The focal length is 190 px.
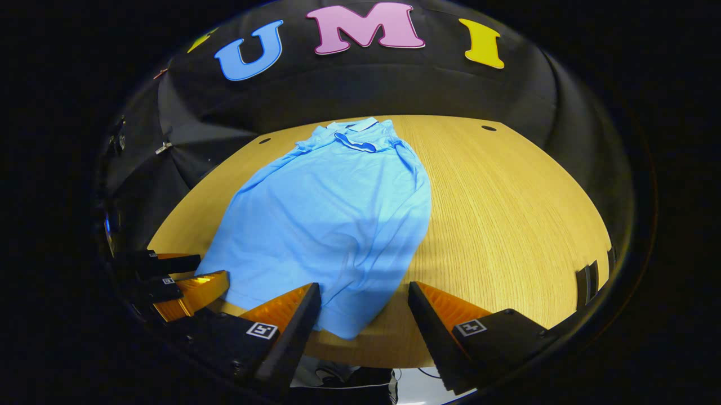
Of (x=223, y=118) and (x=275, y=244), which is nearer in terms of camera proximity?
(x=275, y=244)

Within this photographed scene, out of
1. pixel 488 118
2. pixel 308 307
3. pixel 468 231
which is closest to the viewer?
pixel 308 307

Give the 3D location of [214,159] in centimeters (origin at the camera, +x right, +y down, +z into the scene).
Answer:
(-76.7, -28.3, 67.7)

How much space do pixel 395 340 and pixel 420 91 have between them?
2.386 ft

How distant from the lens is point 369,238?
0.629 ft

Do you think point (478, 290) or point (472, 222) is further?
point (472, 222)

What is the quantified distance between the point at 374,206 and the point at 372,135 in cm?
29.9

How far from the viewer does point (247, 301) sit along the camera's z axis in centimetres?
14.1

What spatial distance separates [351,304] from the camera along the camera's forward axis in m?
0.14

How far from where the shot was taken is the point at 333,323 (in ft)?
0.41

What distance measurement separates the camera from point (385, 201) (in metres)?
0.23

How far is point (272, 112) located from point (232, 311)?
789mm

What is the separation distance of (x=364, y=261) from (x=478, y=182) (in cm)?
22.3

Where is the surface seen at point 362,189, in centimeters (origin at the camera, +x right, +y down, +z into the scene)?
(0.2, -3.0, 26.3)

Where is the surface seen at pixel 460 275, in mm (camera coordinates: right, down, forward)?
(94, 74, 142)

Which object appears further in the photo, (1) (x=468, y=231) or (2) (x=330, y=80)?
(2) (x=330, y=80)

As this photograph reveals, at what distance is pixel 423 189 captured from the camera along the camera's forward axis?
0.783ft

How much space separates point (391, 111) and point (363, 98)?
0.395 ft

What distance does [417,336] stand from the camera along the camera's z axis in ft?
0.35

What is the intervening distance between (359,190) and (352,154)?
13.8cm

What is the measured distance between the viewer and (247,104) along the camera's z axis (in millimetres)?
536

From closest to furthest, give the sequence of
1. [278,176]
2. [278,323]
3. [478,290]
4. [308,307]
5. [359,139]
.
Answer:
[278,323] → [308,307] → [478,290] → [278,176] → [359,139]

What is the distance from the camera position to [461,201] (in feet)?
0.71
